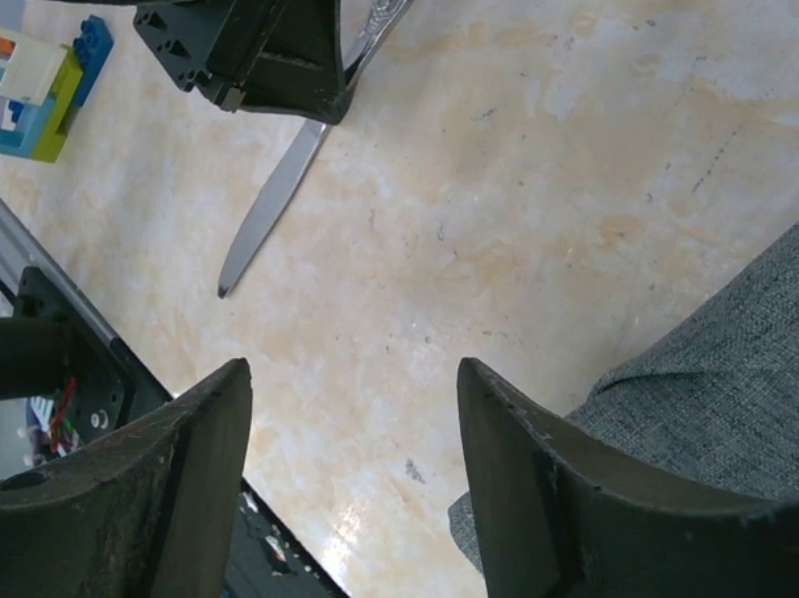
- Question for the scene: gripper goes 8 cm ahead in its facing direction — is the knife at (273,214) still beyond it?
- yep
- Could you work out how far sideways the hand needs to shift to line up with the napkin at (787,328)?
- Approximately 11.0 cm to the right.
- Sideways, where's the knife at (273,214) compared to the fingertips?
- 4.8 cm to the left, roughly.
